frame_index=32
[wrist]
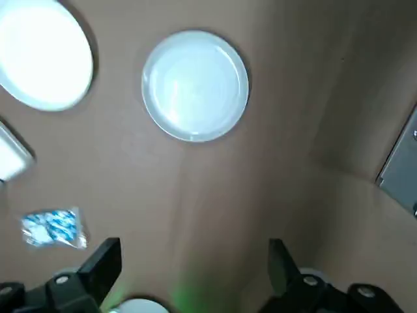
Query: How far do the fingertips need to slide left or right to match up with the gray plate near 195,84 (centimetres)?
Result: left: 2.2 cm
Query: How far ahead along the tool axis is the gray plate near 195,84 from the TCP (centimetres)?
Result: 31.4 cm
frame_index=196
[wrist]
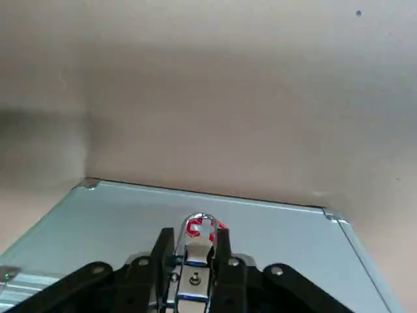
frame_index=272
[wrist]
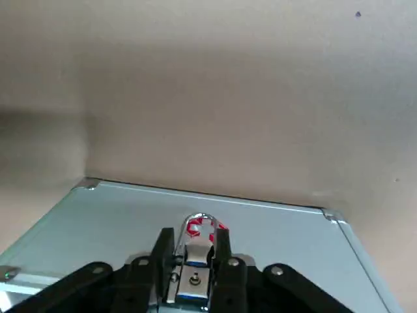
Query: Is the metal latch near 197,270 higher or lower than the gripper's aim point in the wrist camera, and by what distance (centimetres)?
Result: down: 0.8 cm
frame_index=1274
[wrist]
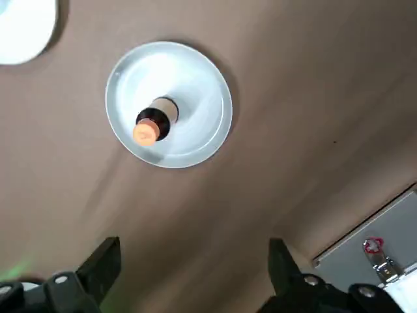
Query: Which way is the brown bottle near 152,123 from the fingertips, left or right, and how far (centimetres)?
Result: left: 6.1 cm
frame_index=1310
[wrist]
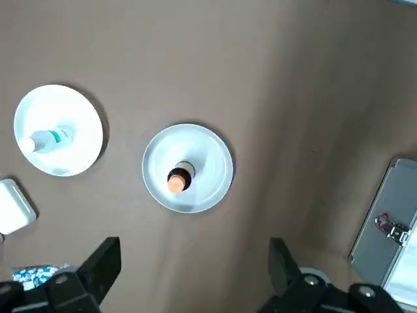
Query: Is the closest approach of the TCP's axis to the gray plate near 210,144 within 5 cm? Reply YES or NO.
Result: YES
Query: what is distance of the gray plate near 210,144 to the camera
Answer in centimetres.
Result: 51.1 cm
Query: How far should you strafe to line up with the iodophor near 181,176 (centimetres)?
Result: left: 4.4 cm
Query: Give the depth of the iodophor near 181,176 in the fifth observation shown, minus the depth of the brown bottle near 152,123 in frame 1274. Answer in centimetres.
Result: 14.3 cm
